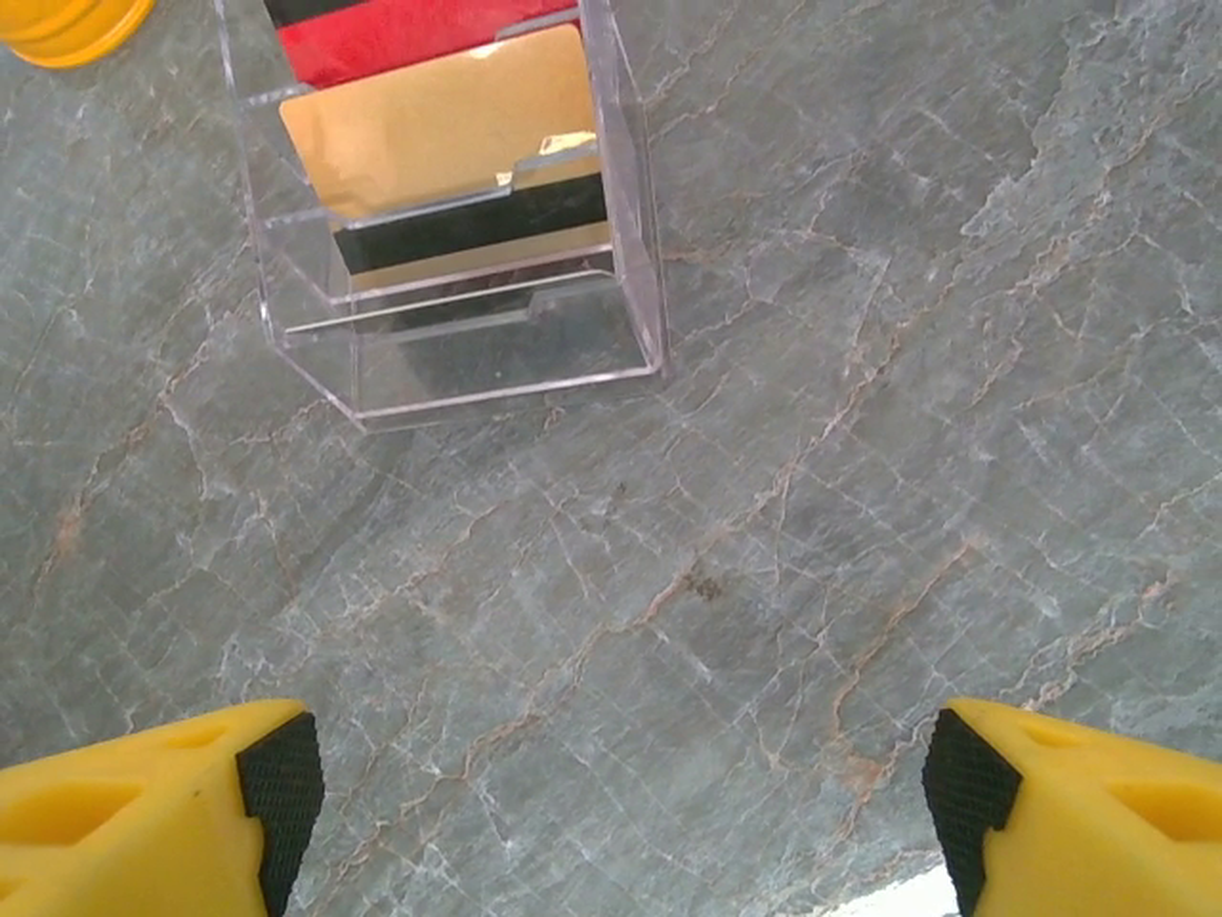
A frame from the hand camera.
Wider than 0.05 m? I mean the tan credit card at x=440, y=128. No.
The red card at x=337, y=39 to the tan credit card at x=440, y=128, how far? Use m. 0.040 m.
